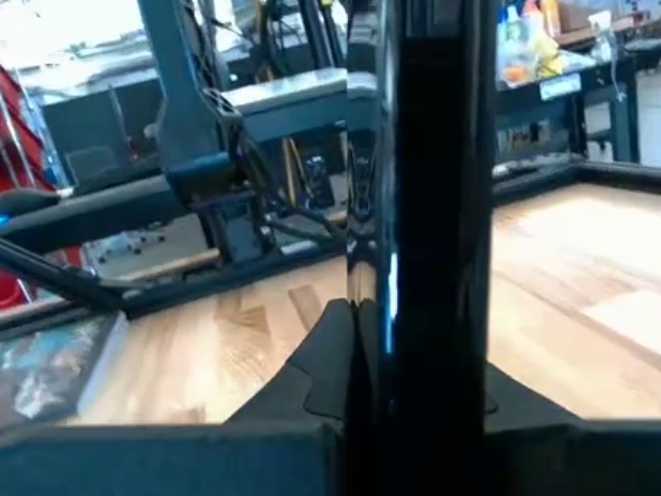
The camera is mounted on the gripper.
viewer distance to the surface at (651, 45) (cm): 204.6
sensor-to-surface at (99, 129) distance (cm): 388.8
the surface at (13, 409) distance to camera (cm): 31.2
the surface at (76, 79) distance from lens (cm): 374.5
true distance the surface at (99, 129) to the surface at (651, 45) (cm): 382.4
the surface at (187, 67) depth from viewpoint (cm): 39.1
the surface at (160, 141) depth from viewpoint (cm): 40.1
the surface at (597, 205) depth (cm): 43.3
